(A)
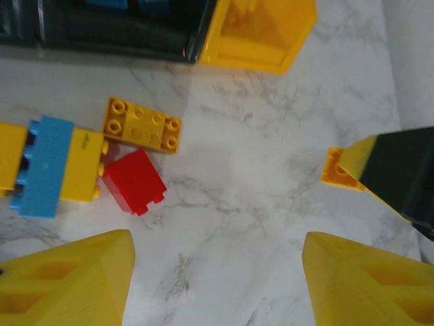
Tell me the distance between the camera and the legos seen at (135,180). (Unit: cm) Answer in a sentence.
It's about 19.4 cm away.

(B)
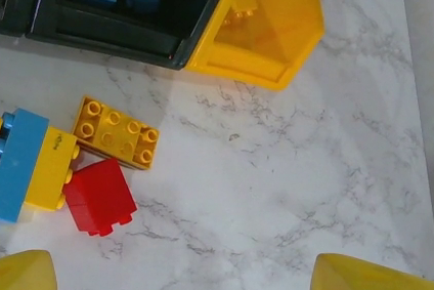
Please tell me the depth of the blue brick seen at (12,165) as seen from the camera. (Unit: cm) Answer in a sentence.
Its depth is about 22.3 cm.

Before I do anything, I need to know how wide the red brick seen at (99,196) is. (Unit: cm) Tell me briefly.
4.1 cm or so.

